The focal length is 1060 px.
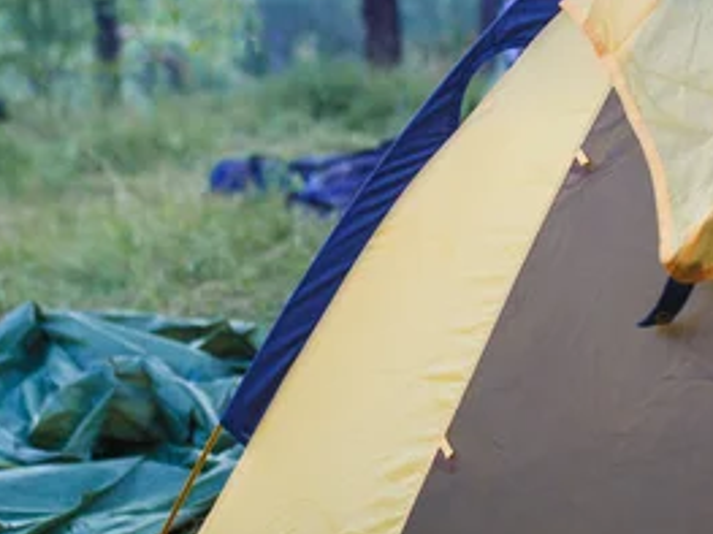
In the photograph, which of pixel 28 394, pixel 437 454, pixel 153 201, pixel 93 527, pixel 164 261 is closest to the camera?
pixel 437 454

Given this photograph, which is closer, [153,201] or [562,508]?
[562,508]

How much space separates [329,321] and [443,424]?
398 mm

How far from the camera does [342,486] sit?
76.2 inches

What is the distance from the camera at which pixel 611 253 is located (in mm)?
1681

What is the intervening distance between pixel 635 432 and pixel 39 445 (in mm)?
2129

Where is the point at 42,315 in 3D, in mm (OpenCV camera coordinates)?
(-1060, 169, 3720)

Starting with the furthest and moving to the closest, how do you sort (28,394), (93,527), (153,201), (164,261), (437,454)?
(153,201) → (164,261) → (28,394) → (93,527) → (437,454)

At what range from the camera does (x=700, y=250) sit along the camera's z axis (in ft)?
4.89

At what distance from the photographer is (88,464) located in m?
2.95

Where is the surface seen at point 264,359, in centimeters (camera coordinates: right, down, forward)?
(-18, 19, 219)

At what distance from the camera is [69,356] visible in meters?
3.63

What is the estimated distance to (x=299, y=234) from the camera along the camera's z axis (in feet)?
17.8

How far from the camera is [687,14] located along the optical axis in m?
1.70

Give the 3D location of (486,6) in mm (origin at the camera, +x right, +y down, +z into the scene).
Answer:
(1468, -2907, 11915)

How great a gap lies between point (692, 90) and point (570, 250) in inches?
12.6

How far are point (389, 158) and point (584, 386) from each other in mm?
682

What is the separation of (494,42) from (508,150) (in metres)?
0.25

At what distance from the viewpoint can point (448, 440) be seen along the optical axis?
5.94ft

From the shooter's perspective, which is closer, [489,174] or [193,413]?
[489,174]

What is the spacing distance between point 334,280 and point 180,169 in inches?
243

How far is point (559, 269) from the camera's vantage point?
1.75m

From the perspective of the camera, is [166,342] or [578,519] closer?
[578,519]
